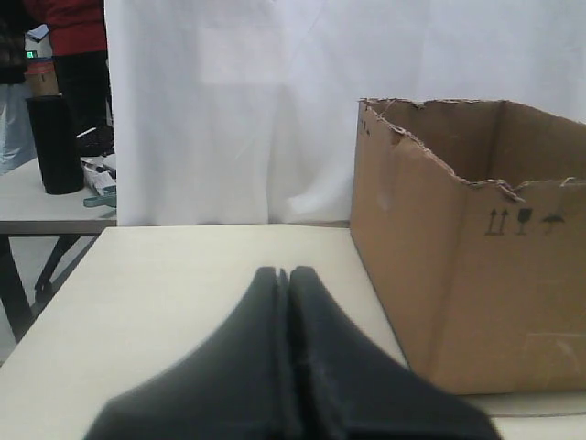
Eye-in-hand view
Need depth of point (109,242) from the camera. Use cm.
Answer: 65.4 centimeters.
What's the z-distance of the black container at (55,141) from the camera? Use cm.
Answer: 84.6 centimeters.
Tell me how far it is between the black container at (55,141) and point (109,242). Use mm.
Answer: 311 millimeters.
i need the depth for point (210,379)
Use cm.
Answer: 6.4 centimeters.
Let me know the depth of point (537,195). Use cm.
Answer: 30.0 centimeters.
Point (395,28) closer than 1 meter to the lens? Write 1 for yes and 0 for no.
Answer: 1
